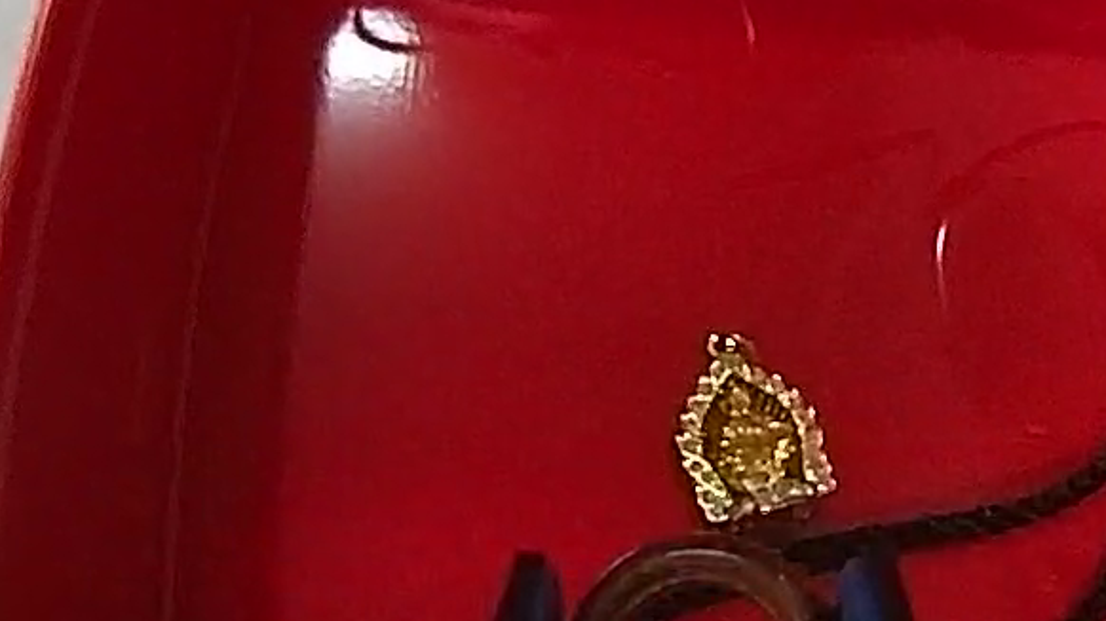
Side to side, the width of the gold pendant is about 2.0 cm.
Of the two, the gold pendant and the red tray, the farther is the gold pendant.
distance from the gold pendant at (745, 443) to the red tray at (128, 169) is roughly 8.8 cm
